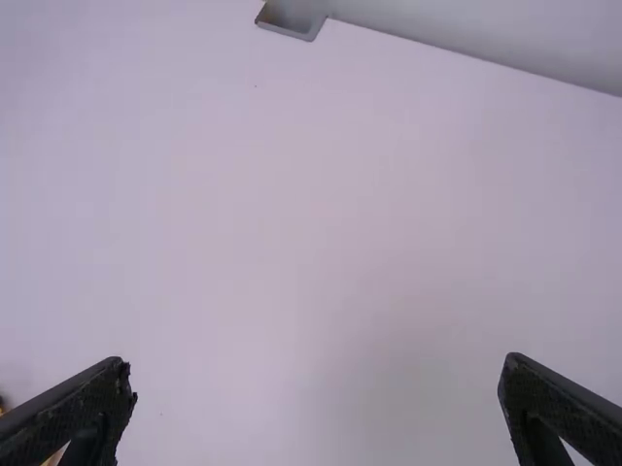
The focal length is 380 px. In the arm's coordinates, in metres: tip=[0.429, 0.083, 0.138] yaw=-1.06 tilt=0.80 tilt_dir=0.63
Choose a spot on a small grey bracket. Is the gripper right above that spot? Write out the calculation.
Small grey bracket: at (286, 18)
Where the gripper would land: (347, 372)
Error right in the image ≈ -0.046 m
Error up in the image ≈ 0.321 m
Image right, in the arm's axes = (cos(yaw), sin(yaw)) = (cos(-1.06), sin(-1.06)) = (0.489, -0.872)
Image up, in the arm's axes = (-sin(yaw), cos(yaw)) = (0.872, 0.489)
Move = error right * image right + error up * image up = -0.046 * (0.489, -0.872) + 0.321 * (0.872, 0.489) = (0.257, 0.197) m
Goal = tip + move = (0.429, 0.083) + (0.257, 0.197) = (0.686, 0.280) m
Length of the move = sqrt(0.257^2 + 0.197^2) = 0.324 m
Lined up (within 0.02 m)? 0.324 >= 0.02, so no
